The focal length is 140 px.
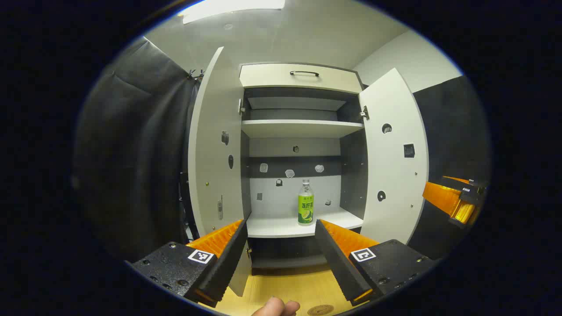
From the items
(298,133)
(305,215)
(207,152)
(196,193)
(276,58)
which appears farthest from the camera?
(276,58)

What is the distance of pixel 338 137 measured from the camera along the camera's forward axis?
0.731 m

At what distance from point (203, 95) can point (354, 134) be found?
0.610 meters

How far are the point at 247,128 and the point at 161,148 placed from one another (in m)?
0.494

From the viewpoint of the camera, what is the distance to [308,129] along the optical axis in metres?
0.565

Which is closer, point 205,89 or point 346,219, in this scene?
point 205,89

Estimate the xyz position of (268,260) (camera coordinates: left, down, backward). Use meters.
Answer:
(0.052, 0.521, -0.482)

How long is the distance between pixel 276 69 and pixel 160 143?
687 millimetres

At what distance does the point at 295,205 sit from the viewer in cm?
72.4

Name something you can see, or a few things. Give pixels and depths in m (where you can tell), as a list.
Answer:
- desk (281, 287)
- bottle (306, 202): 0.513 m
- cabinet (303, 79): 0.456 m
- coaster (320, 310)

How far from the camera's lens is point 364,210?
0.468 m

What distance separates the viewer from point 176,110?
2.042 feet

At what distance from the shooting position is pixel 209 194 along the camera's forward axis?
21.9cm

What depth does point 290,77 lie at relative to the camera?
1.491ft

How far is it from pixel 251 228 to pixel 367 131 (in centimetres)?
63.3

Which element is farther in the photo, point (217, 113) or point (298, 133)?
point (298, 133)

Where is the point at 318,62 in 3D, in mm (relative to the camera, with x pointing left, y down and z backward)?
(-572, -1669, -1579)

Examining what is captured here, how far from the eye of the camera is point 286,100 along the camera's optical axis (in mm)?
610
